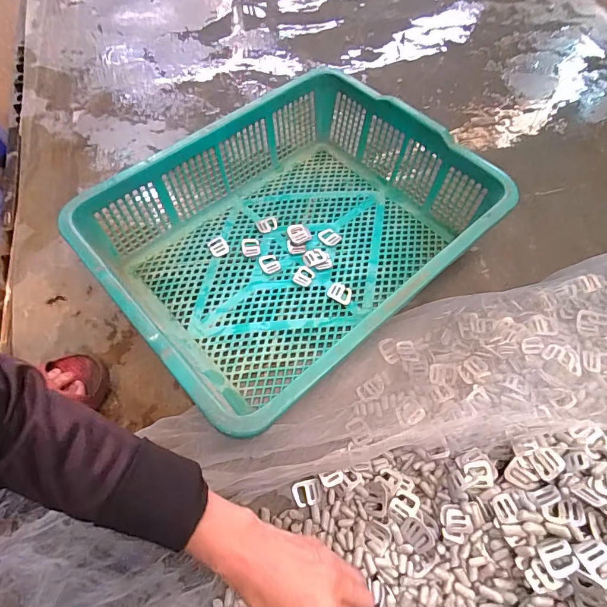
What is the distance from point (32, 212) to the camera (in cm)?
64.4

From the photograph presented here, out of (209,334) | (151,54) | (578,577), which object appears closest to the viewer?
(578,577)

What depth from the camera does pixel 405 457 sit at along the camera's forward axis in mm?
461

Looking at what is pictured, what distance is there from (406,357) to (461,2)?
1190 millimetres

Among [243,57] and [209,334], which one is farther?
[243,57]

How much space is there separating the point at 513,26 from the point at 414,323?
927 millimetres

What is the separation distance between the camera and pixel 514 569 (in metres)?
0.371

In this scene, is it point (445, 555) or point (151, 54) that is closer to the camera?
point (445, 555)

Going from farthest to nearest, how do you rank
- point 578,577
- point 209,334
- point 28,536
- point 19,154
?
point 19,154
point 209,334
point 28,536
point 578,577

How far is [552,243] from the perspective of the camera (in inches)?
24.69

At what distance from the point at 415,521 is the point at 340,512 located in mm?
80

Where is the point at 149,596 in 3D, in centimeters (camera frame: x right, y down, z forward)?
(-14.7, 28.0, 38.6)

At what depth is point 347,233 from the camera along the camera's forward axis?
633mm

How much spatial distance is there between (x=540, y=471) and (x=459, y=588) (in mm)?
137

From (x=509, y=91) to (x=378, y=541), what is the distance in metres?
0.900

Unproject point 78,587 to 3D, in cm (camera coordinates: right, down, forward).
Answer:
(-21.1, 26.6, 37.9)

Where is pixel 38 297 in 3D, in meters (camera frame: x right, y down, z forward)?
(-0.376, -0.009, 0.573)

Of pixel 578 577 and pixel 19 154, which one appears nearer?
pixel 578 577

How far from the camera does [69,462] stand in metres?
0.282

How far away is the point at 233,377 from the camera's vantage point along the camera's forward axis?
514 mm

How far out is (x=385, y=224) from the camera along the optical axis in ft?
2.125

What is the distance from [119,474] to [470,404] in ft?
1.182

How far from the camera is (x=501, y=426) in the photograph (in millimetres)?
408
